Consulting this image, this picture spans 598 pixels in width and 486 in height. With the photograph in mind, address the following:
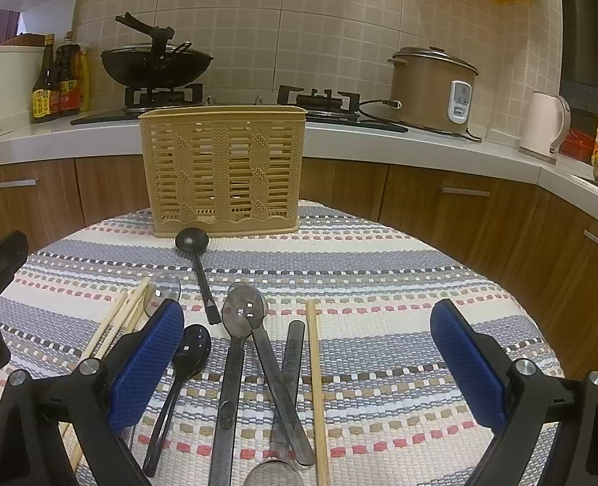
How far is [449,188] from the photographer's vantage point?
1.882 feet

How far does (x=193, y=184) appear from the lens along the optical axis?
315 millimetres

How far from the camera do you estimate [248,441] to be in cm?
14.9

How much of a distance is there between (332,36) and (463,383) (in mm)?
1111

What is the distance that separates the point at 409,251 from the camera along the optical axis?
1.125ft

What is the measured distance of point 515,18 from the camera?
760 millimetres

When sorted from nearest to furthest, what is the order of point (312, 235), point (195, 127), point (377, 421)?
point (377, 421) → point (195, 127) → point (312, 235)

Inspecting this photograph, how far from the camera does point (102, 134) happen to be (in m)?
0.410

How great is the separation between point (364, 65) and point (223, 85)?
51.4cm

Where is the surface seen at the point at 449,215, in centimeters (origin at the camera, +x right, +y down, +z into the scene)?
(33.8, -5.9, 61.4)

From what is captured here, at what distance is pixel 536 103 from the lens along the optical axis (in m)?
0.717

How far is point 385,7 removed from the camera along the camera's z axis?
2.723ft

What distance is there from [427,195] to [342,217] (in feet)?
0.898

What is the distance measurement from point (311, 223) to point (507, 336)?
272mm

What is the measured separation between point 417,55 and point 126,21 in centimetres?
77.1

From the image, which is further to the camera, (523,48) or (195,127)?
(523,48)

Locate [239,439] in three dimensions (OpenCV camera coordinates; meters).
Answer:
(-0.036, 0.118, 0.150)

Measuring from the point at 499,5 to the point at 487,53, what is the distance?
286mm

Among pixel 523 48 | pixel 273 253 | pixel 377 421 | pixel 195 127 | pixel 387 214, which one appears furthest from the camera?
pixel 523 48

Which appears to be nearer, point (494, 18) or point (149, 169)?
point (149, 169)

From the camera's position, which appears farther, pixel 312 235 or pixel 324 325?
pixel 312 235

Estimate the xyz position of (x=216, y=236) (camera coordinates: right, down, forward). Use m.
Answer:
(-0.098, -0.007, 0.351)

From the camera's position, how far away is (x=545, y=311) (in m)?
0.578
